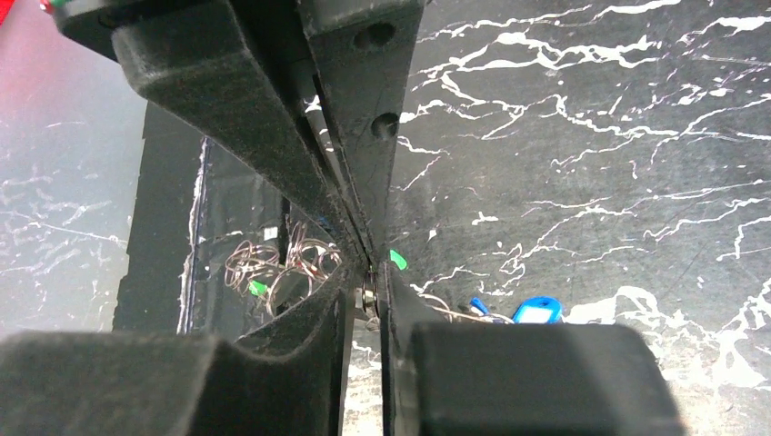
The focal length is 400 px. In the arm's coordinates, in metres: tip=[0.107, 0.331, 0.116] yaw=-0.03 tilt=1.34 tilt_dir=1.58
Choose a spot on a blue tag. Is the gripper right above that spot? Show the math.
Blue tag: at (539, 311)
Going straight down, the gripper lands at: (365, 268)
Offset right in the picture: about 0.082 m
Offset up in the picture: about 0.003 m
Picture right, in the arm's axes = (cos(yaw), sin(yaw)) = (cos(-0.03), sin(-0.03)) = (1.000, -0.030)
Picture up, in the arm's axes = (-sin(yaw), cos(yaw)) = (0.030, 1.000)
Move = offset right * picture right + offset up * picture up = 0.082 * (1.000, -0.030) + 0.003 * (0.030, 1.000) = (0.082, 0.001) m
Goal = tip + move = (0.107, 0.331) + (0.082, 0.001) = (0.189, 0.332) m
Length of the move = sqrt(0.082^2 + 0.001^2) = 0.082 m
Lined up (within 0.02 m)? 0.082 >= 0.02, so no
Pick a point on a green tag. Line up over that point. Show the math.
Green tag: at (258, 288)
Going straight down, the gripper lands at: (365, 268)
Offset right in the picture: about -0.093 m
Offset up in the picture: about 0.028 m, ignoring height (the point only appears below the landing spot because of the viewpoint)
Picture right, in the arm's axes = (cos(yaw), sin(yaw)) = (cos(-0.03), sin(-0.03)) = (1.000, -0.030)
Picture up, in the arm's axes = (-sin(yaw), cos(yaw)) = (0.030, 1.000)
Move = offset right * picture right + offset up * picture up = -0.093 * (1.000, -0.030) + 0.028 * (0.030, 1.000) = (-0.092, 0.031) m
Goal = tip + move = (0.107, 0.331) + (-0.092, 0.031) = (0.015, 0.362) m
Length of the move = sqrt((-0.092)^2 + 0.031^2) = 0.097 m
Lined up already (within 0.02 m)? 0.097 >= 0.02, so no
